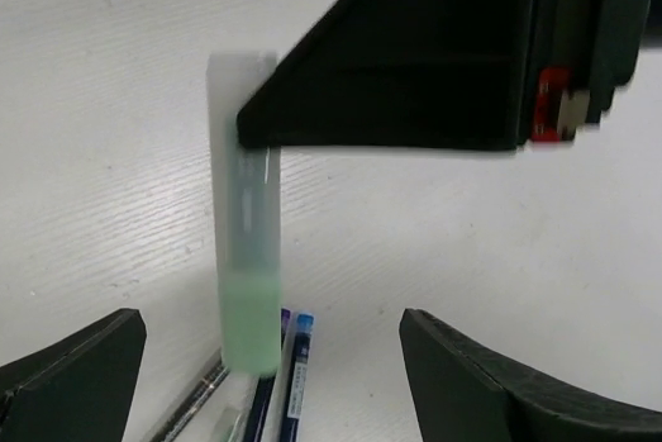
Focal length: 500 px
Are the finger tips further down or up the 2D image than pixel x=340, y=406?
up
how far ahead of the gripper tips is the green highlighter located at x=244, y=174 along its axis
approx. 40 mm
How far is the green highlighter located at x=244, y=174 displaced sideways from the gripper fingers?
left: 8 mm
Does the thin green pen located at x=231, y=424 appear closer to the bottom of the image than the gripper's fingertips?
yes
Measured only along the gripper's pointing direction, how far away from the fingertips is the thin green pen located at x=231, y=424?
approx. 19 mm
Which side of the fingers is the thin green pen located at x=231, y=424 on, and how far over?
left: 25 mm
